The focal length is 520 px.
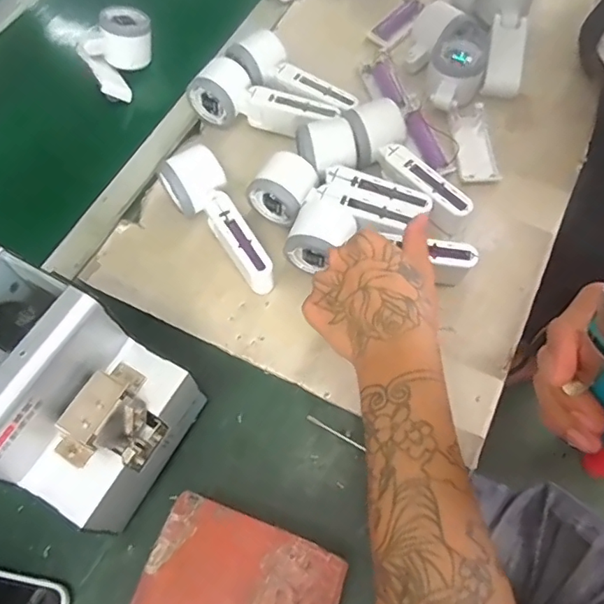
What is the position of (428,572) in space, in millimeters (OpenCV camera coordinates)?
(68, 145, 280)

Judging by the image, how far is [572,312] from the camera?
0.252m

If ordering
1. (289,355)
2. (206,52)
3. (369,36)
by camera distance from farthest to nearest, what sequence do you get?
(206,52) > (369,36) > (289,355)

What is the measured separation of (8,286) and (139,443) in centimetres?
14.9

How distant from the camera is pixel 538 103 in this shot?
0.581 m

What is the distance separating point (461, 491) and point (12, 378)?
276 millimetres

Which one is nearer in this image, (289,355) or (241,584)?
(241,584)

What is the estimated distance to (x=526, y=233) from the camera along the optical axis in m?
0.509

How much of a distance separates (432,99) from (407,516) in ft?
1.432

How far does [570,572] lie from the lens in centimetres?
49.8

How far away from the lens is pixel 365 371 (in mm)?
358

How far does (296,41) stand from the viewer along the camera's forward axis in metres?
0.672

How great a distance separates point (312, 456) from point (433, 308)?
15.6cm

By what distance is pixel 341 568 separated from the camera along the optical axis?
13.88 inches

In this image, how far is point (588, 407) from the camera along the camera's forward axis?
0.834ft

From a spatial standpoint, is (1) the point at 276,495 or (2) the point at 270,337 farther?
(2) the point at 270,337

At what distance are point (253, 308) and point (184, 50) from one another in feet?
6.202

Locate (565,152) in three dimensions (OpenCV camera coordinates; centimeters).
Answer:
(28.1, -16.0, 55.1)

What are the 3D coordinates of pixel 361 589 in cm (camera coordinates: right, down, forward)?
(4.3, 20.9, 37.9)

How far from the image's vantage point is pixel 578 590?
0.488 m

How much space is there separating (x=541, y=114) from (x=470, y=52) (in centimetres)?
10.8

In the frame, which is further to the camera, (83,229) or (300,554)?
(83,229)

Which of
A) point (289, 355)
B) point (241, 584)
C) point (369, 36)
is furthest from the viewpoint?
point (369, 36)
